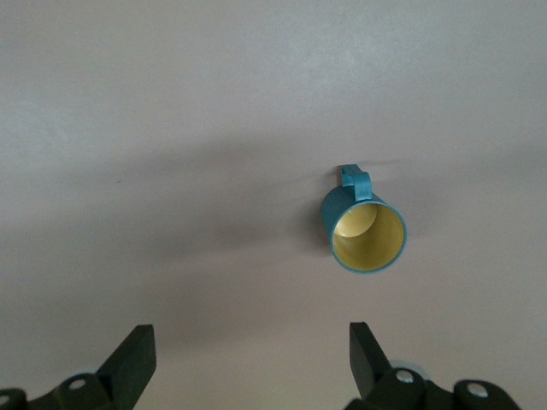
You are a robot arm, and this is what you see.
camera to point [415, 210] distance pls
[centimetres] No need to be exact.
That's 43 centimetres.

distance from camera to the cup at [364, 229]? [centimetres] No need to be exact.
The cup at [364, 229] sits about 44 centimetres away.

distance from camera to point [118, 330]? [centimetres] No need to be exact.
It's 49 centimetres away.

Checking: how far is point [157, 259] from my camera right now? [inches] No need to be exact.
Around 18 inches.

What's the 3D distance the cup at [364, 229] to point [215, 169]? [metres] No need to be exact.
Roughly 0.21 metres.

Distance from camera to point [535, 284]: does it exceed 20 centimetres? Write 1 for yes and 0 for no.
1

